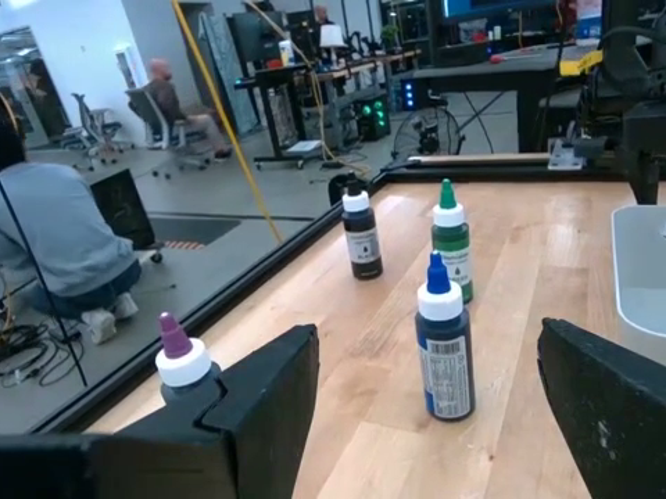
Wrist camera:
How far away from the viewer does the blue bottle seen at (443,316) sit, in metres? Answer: approximately 0.273 m
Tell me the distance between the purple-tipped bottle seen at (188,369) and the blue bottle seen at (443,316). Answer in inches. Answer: approximately 5.9 in
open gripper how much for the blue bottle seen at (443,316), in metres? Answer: approximately 0.032 m
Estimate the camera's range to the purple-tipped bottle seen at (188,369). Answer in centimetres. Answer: approximately 25.1 cm
